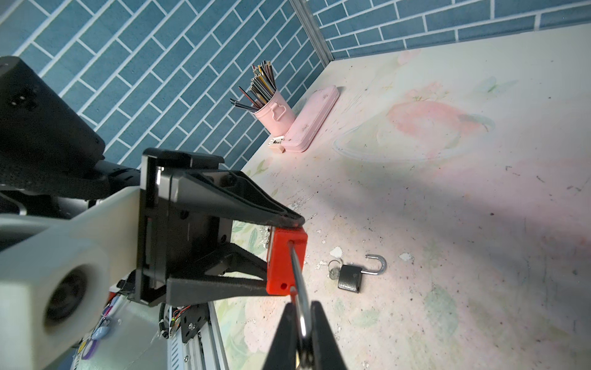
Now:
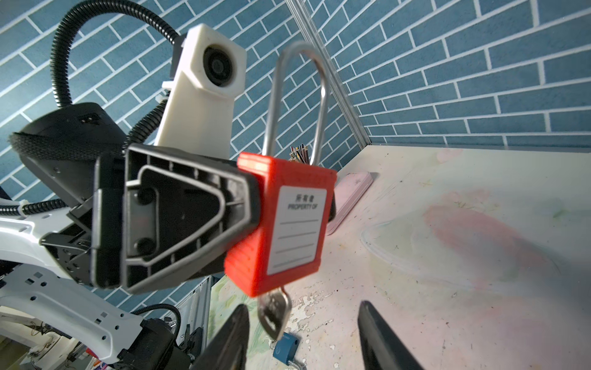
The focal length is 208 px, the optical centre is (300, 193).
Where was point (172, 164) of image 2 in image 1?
moved
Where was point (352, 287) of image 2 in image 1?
[330, 186]
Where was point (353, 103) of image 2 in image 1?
[313, 10]
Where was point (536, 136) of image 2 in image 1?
[482, 25]
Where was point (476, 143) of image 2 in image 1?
[432, 42]
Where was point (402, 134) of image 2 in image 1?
[364, 44]
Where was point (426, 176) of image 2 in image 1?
[388, 80]
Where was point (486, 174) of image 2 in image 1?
[439, 68]
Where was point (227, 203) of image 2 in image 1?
moved
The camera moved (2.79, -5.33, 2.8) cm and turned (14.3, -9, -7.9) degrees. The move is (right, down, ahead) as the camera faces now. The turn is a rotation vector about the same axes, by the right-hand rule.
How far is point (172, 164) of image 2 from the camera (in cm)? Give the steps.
Same point in image 1: it moved, so can't triangulate
Estimated depth ≈ 8.7 cm
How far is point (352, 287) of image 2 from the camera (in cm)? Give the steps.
Same point in image 1: (330, 186)
Lens distortion: small, but non-square pixels can throw off triangulation
Estimated depth ≈ 36.7 cm
